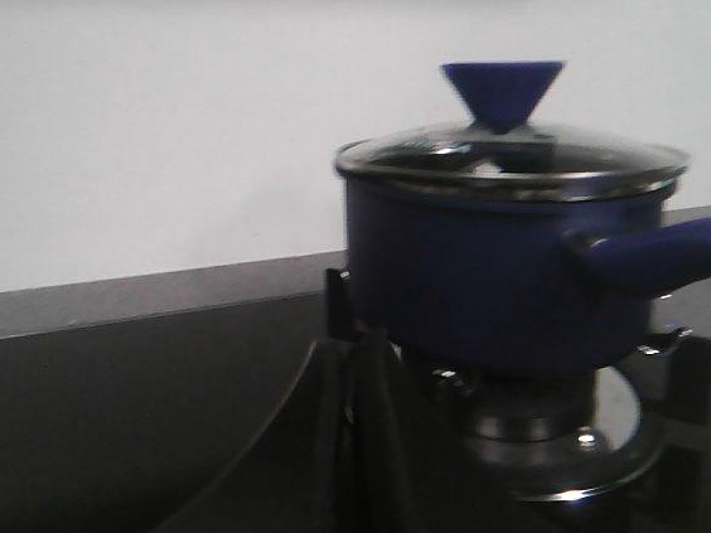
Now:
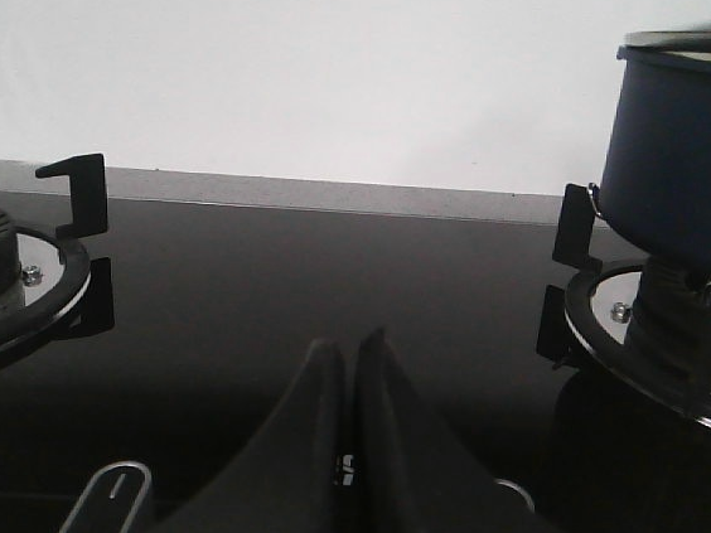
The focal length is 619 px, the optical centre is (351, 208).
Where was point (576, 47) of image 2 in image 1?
[328, 117]
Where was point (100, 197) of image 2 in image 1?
out of view
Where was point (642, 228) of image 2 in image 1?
[380, 323]
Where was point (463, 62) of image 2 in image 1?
[226, 143]
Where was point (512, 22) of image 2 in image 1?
[265, 101]
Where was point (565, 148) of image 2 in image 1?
[336, 207]
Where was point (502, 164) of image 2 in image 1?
[282, 231]
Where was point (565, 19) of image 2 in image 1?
[313, 94]
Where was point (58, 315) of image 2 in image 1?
out of view
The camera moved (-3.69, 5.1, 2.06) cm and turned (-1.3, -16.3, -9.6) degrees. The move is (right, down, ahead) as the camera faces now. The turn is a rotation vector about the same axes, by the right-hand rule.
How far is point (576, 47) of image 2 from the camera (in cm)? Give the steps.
In image 1: (328, 117)
Lens distortion: small
Corrected for the turn = (328, 117) rotated by (1.3, 16.3, 9.6) degrees = (524, 112)
Disparity in y = 112 − 47 = 65 px
Pixels from centre = 112 − 208 = -96 px
Depth = (focal length × move down − pixels from centre × move ahead) ÷ disparity = (619 × 5.1 − (-96) × 2.06) ÷ 65 = (3156.9 − (-197.76)) ÷ 65 = 3354.66 ÷ 65 = 51.6 cm
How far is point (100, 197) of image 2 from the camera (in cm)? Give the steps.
In image 1: out of view, so can't triangulate
Depth by eye ≈ 36.8 cm
